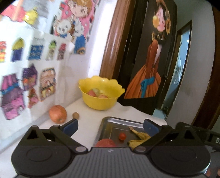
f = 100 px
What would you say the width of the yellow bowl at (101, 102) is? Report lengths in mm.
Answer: 201
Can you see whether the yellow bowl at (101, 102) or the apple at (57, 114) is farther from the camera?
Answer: yellow bowl
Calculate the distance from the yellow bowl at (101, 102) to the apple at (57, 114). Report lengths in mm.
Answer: 184
